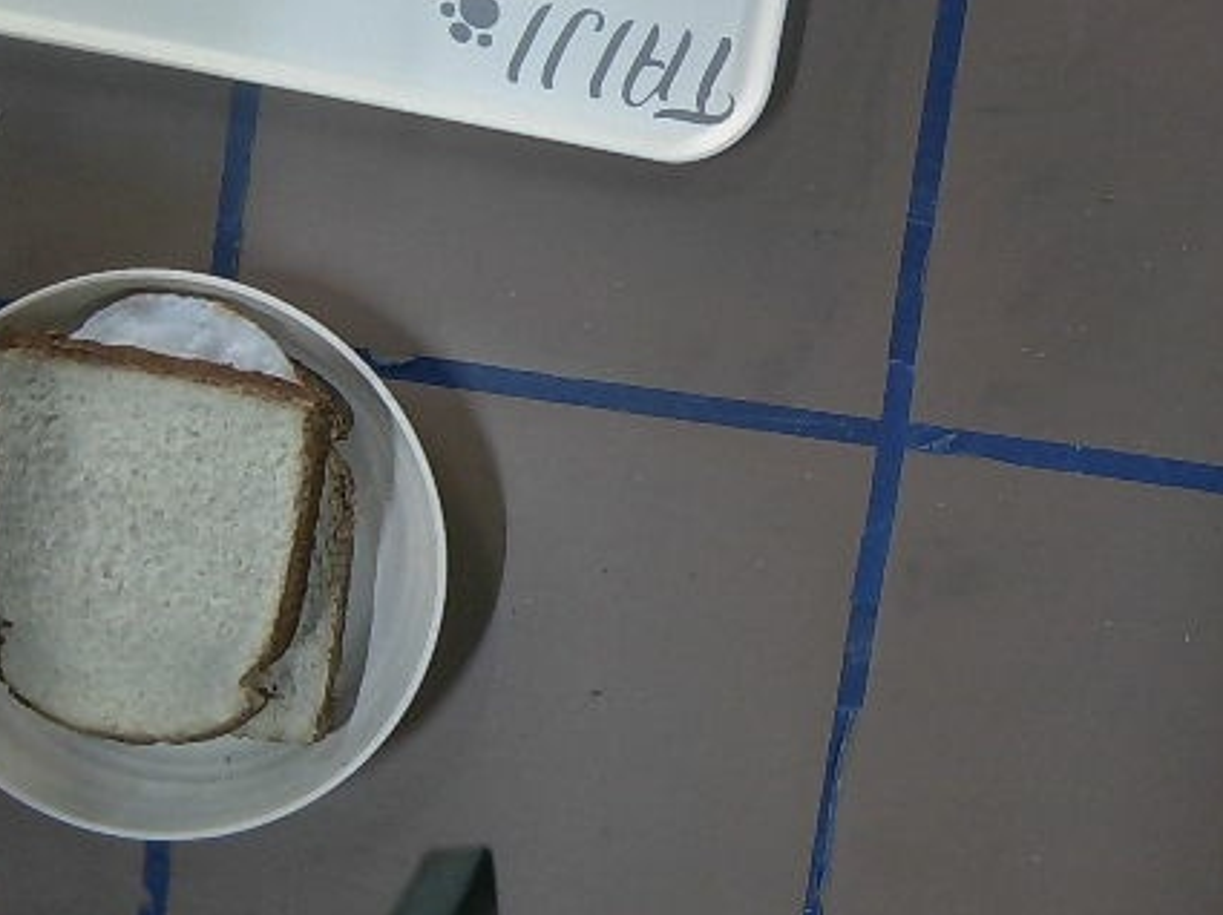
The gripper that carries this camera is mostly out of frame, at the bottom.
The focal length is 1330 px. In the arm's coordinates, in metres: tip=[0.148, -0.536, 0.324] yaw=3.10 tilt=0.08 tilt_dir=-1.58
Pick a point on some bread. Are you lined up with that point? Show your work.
Bread: at (153, 476)
Going straight down, the gripper lands at: (837, 533)
Error right in the picture: about -0.226 m
Error up in the picture: about 0.029 m
Picture right, in the arm's axes = (cos(yaw), sin(yaw)) = (cos(3.10), sin(3.10)) = (-0.999, 0.042)
Picture up, in the arm's axes = (-sin(yaw), cos(yaw)) = (-0.042, -0.999)
Move = error right * picture right + error up * picture up = -0.226 * (-0.999, 0.042) + 0.029 * (-0.042, -0.999) = (0.225, -0.038) m
Target = tip + move = (0.148, -0.536) + (0.225, -0.038) = (0.373, -0.574) m
Length of the move = sqrt(0.225^2 + (-0.038)^2) = 0.228 m
Lined up (within 0.02 m)? 0.228 >= 0.02, so no
